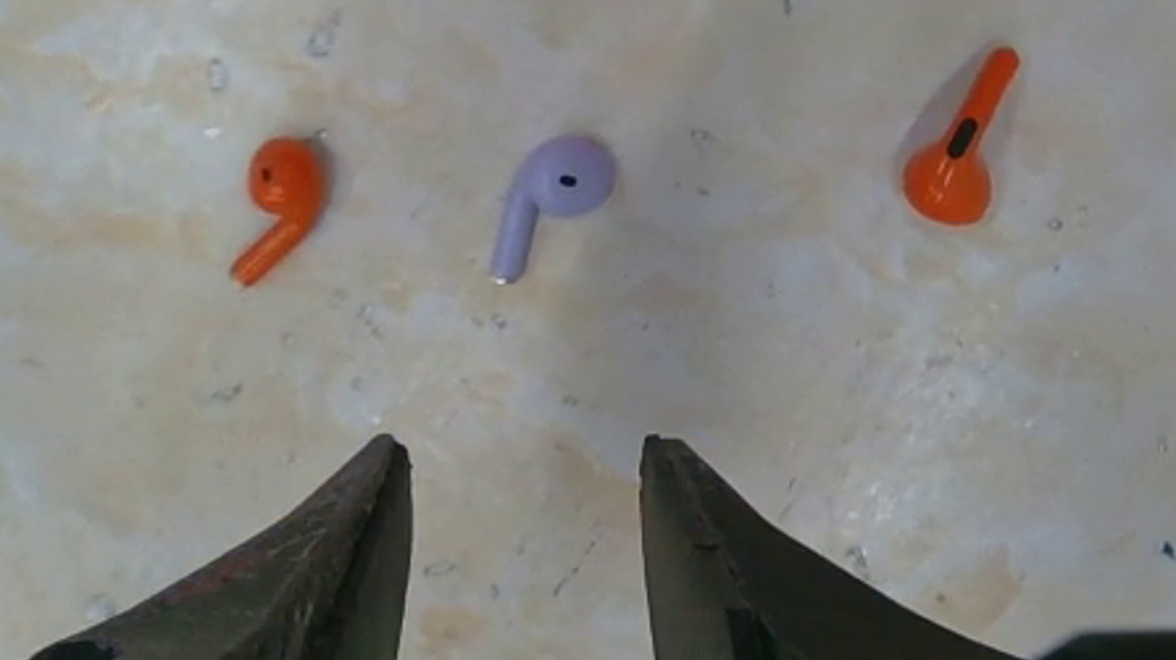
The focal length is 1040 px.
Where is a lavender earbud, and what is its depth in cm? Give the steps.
Position in the image: (566, 174)
Edge pixels: (494, 243), (604, 144)
Size in the image = √((604 − 494)² + (243 − 144)²) = 148 px
Actual size ≈ 3.0 cm
Distance from the camera = focal length × actual size ÷ size in the image = 1040 × 3.0 ÷ 148 = 21.1 cm
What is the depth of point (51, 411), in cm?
23.6
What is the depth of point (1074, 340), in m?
0.197
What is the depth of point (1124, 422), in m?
0.198
